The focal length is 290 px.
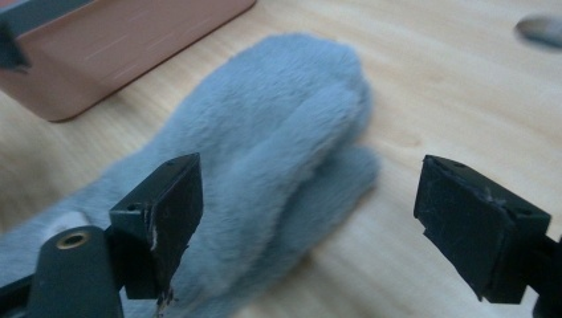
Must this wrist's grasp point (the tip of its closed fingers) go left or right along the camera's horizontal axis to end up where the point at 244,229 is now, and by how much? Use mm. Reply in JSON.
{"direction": "left", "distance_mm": 26}

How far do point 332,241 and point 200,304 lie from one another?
7.7 centimetres

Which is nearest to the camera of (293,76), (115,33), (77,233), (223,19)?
(77,233)

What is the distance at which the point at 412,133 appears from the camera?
20.1cm

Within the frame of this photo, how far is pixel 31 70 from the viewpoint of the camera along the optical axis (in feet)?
0.662

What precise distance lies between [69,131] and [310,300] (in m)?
0.231

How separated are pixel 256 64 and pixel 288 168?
72 millimetres

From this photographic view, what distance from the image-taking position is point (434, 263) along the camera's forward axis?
154 millimetres

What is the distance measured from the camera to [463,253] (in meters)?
0.077

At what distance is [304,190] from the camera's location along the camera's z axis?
160mm

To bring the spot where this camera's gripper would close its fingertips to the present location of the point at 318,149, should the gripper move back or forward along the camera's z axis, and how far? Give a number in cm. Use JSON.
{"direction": "forward", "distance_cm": 2.7}

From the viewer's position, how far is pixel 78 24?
8.06 inches

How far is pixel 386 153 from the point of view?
19.4 centimetres

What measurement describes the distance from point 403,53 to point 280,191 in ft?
0.600

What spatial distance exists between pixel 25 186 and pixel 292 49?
217 mm

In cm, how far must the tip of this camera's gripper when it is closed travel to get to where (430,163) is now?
4.4

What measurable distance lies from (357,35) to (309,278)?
220mm

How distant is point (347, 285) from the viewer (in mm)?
152

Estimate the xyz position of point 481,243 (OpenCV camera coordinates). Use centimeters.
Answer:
(5.0, 2.1, 7.0)

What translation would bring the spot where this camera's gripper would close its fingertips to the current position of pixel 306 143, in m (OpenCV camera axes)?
(0.004, -0.014, 0.028)

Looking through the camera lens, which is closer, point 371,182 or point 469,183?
point 469,183

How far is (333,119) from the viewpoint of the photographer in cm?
13.9

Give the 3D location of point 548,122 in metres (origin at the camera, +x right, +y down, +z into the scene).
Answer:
(0.181, -0.025, 0.194)

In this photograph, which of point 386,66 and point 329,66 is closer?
point 329,66

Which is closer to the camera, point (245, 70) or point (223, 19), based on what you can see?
point (245, 70)

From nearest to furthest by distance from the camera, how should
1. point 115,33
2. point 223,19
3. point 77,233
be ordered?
point 77,233
point 115,33
point 223,19

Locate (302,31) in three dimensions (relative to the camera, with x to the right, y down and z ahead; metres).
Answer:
(0.022, -0.124, 0.279)
